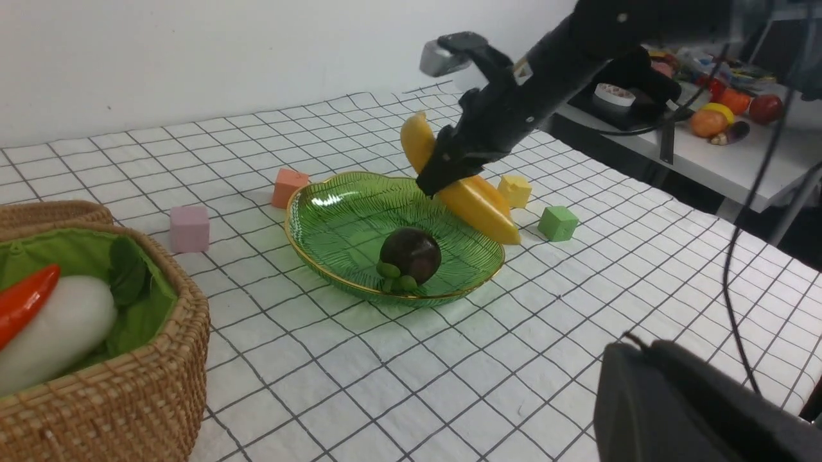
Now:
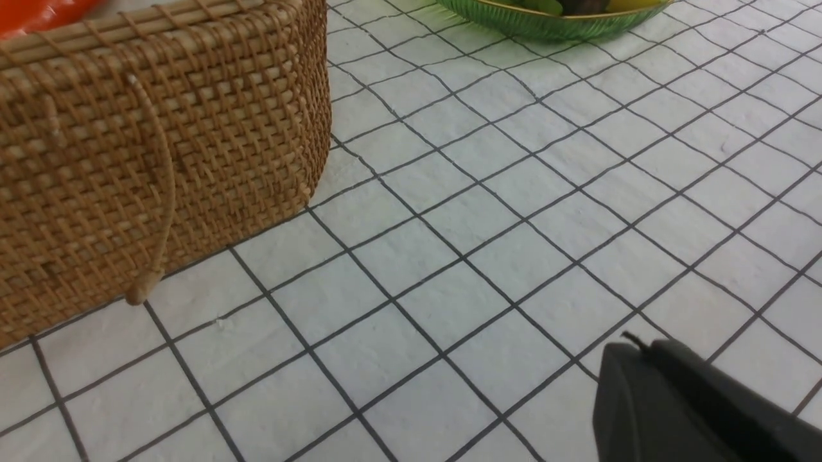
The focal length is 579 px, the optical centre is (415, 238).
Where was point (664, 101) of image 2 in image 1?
[480, 363]
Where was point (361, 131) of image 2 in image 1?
[232, 400]
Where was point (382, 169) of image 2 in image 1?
[246, 440]
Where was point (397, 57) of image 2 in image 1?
[271, 320]
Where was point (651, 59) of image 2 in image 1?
[473, 325]
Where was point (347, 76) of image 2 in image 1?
[225, 342]
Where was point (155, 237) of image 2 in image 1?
out of view
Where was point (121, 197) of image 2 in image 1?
out of view
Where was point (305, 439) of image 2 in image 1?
out of view
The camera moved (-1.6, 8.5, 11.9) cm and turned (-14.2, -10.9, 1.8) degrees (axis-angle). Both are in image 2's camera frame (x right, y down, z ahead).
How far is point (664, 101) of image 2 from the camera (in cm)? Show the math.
In image 1: (480, 363)
Lens distortion: small
Without the rotation = (480, 363) rotated by (14.2, 10.9, -1.8) degrees = (595, 215)
Parallax in y = 215 - 101 = 114 px
Pixels from centre = 215 - 238 = -23 px
Depth = (focal length * move down - pixels from centre * move ahead) / parallax = (579 * 8.5 - (-23) * 11.9) / 114 = (4921.5 - (-273.7)) / 114 = 5195.2 / 114 = 45.6 cm
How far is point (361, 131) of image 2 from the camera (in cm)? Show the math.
In image 1: (232, 400)
Lens distortion: small
Without the rotation = (232, 400) rotated by (14.2, 10.9, -1.8) degrees = (355, 252)
Parallax in y = 252 - 131 = 121 px
Pixels from centre = 252 - 238 = 14 px
Depth = (focal length * move down - pixels from centre * move ahead) / parallax = (579 * 8.5 - 14 * 11.9) / 121 = (4921.5 - 166.6) / 121 = 4754.9 / 121 = 39.3 cm
